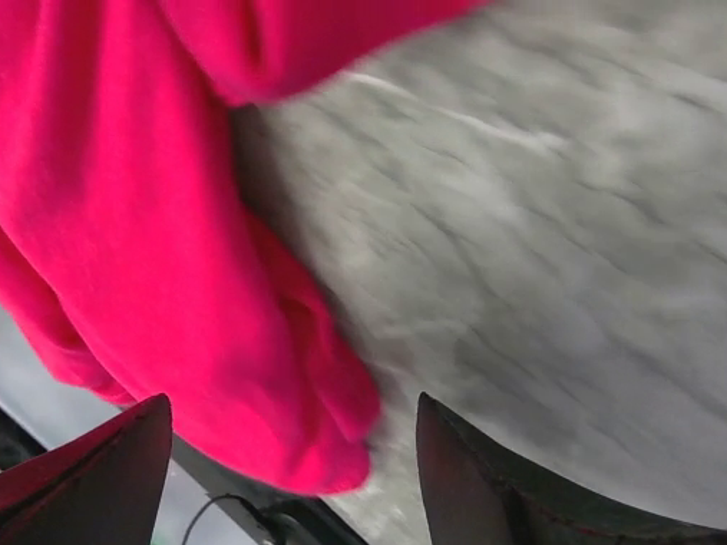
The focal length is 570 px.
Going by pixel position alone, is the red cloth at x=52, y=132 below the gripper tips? No.
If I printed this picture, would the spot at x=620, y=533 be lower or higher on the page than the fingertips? Lower.
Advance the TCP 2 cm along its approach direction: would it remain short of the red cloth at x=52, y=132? Yes.
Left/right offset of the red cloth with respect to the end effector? Left 5.7 cm.
